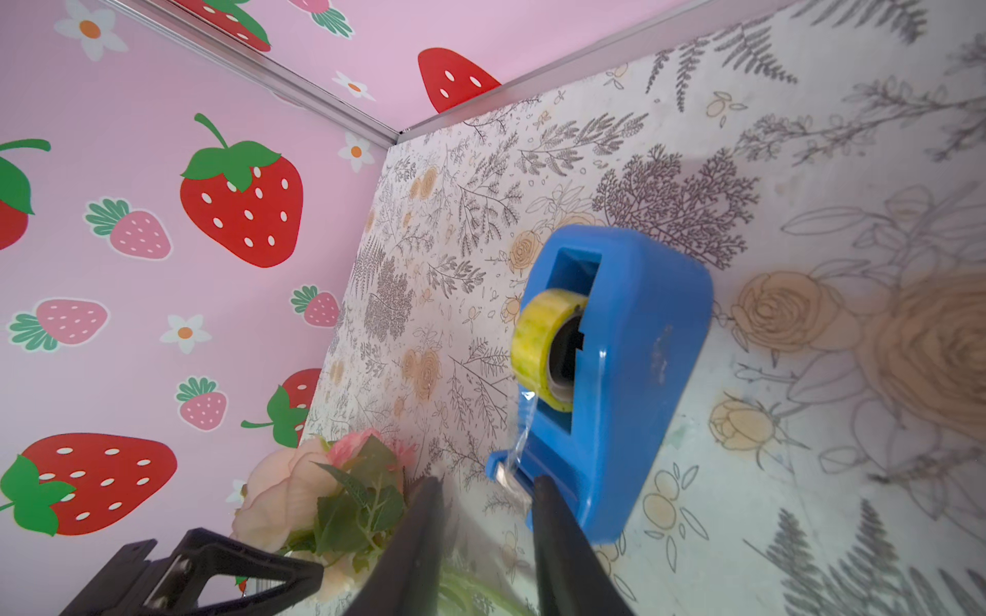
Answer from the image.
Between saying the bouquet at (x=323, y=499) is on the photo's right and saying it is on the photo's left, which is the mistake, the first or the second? the first
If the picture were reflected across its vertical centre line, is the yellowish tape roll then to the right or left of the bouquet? left
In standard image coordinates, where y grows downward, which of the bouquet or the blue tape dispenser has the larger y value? the bouquet
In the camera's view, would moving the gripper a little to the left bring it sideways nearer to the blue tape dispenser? no
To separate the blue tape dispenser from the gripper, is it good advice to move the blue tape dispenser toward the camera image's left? no
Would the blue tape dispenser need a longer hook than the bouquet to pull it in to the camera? no
